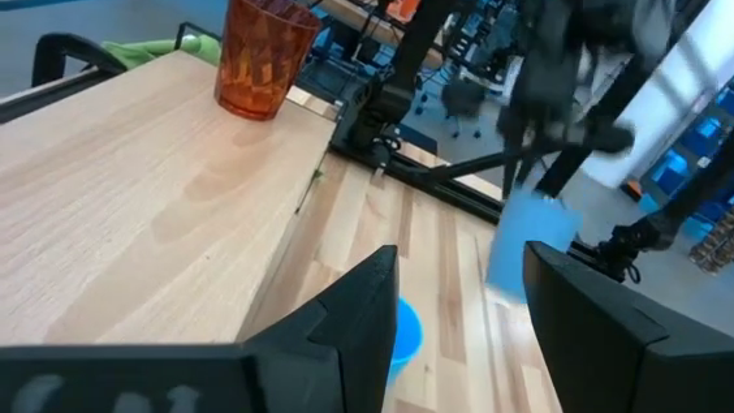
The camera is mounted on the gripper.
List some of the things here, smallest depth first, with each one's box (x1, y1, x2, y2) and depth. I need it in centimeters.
1. wooden board: [0, 52, 334, 345]; 28.0 cm
2. green cloth: [102, 35, 221, 70]; 63.0 cm

